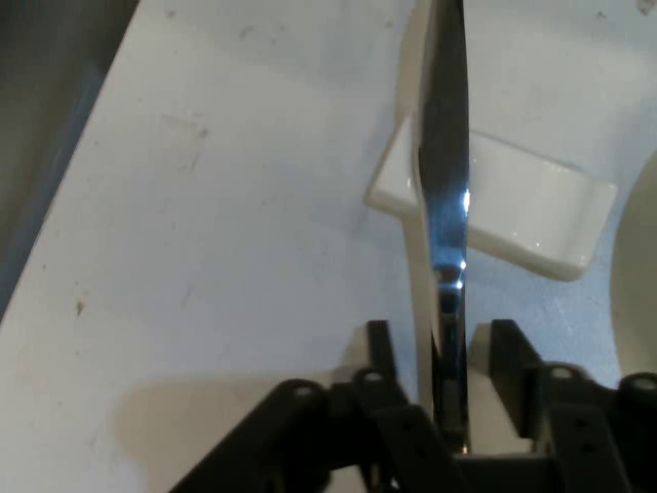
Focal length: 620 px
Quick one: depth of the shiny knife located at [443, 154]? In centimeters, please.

~20.4 cm.

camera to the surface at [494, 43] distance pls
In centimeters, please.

~23.3 cm.

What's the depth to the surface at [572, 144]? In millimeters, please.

~222 mm.

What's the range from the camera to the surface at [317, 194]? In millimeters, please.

~227 mm.

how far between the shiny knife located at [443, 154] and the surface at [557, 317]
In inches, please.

~2.6 in.

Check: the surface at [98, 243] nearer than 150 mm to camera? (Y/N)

N.

